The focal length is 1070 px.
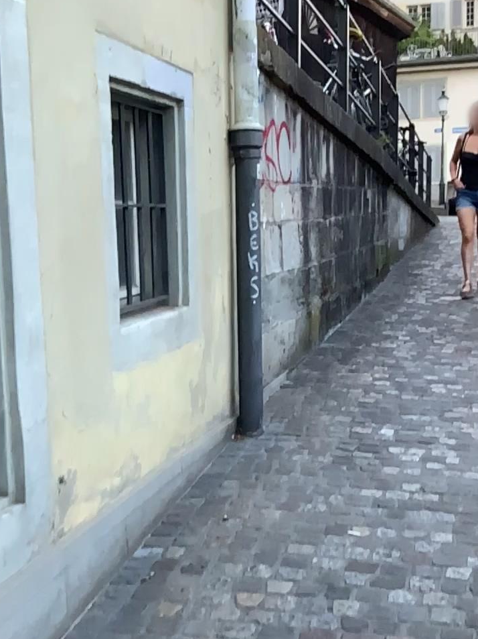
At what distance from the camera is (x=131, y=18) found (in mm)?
3611

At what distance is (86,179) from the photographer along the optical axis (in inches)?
127

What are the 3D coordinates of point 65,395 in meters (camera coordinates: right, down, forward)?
(-0.49, 0.22, 3.08)

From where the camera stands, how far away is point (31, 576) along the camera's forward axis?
9.29 ft

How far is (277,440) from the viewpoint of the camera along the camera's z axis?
15.7ft

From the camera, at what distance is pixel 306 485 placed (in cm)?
417

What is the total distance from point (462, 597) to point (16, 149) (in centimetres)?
179

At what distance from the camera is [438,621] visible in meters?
2.96

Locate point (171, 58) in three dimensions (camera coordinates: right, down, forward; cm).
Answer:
(-24, -95, 404)

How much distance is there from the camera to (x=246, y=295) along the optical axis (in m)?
4.92

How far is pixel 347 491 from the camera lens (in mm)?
4096

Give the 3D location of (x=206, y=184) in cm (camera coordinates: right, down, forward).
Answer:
(-13, -55, 449)

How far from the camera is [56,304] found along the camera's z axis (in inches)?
118
